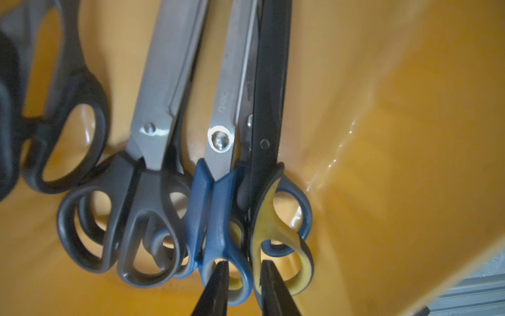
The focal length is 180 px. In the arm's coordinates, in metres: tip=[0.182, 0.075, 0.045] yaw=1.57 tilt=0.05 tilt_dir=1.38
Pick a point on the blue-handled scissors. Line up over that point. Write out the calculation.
Blue-handled scissors: at (218, 208)
Spot straight below the gripper: (248, 259)
Error right in the image ≈ -0.015 m
Error up in the image ≈ 0.030 m
Image right, in the arm's axes = (cos(yaw), sin(yaw)) = (cos(1.57), sin(1.57)) = (0.001, 1.000)
Image up, in the arm's axes = (-sin(yaw), cos(yaw)) = (-1.000, 0.001)
Move = error right * image right + error up * image up = -0.015 * (0.001, 1.000) + 0.030 * (-1.000, 0.001) = (-0.030, -0.015) m
Target = tip + move = (0.182, 0.075) + (-0.030, -0.015) = (0.152, 0.060) m
Distance to move = sqrt((-0.030)^2 + (-0.015)^2) = 0.034 m
Already lined up (within 0.02 m)? 0.034 >= 0.02, so no
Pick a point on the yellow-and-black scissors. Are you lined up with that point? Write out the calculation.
Yellow-and-black scissors: at (273, 218)
Spot straight below the gripper: (248, 259)
Error right in the image ≈ 0.014 m
Error up in the image ≈ 0.021 m
Image right, in the arm's axes = (cos(yaw), sin(yaw)) = (cos(1.57), sin(1.57)) = (0.001, 1.000)
Image up, in the arm's axes = (-sin(yaw), cos(yaw)) = (-1.000, 0.001)
Move = error right * image right + error up * image up = 0.014 * (0.001, 1.000) + 0.021 * (-1.000, 0.001) = (-0.021, 0.014) m
Target = tip + move = (0.182, 0.075) + (-0.021, 0.014) = (0.161, 0.089) m
Distance to move = sqrt((-0.021)^2 + 0.014^2) = 0.025 m
Lined up (within 0.02 m)? 0.025 >= 0.02, so no
